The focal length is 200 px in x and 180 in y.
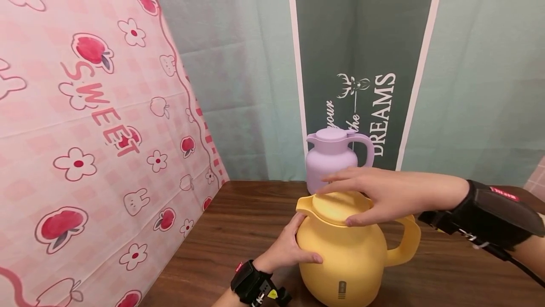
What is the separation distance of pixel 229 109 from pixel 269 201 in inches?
14.98

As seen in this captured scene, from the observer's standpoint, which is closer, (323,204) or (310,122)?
(323,204)

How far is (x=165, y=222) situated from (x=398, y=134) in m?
0.747

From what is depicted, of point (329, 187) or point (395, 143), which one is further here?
point (395, 143)

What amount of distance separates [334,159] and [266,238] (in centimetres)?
31.9

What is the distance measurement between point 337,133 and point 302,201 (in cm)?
31.1

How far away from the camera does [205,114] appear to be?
68.2 centimetres

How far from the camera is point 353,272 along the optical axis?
30.5 centimetres

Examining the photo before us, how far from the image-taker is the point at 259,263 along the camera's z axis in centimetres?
36.1

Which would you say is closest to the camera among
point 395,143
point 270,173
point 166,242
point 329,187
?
point 329,187

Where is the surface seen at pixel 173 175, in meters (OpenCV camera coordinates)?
(-0.280, 0.072, 0.579)

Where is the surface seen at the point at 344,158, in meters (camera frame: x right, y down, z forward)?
(0.225, 0.014, 0.576)

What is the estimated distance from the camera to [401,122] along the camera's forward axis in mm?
593

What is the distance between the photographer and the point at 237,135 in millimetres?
716

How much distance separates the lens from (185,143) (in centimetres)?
61.9

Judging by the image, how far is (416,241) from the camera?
31.5 centimetres

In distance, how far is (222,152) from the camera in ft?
2.554

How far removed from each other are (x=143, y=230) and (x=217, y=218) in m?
0.226

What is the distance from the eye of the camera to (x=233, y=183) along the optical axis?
2.759ft

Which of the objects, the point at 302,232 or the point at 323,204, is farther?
the point at 302,232

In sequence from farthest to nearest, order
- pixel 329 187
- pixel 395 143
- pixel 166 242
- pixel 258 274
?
pixel 395 143 > pixel 166 242 > pixel 258 274 > pixel 329 187

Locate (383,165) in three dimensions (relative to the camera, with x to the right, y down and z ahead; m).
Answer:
(0.400, 0.044, 0.680)

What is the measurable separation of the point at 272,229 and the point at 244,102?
1.455ft
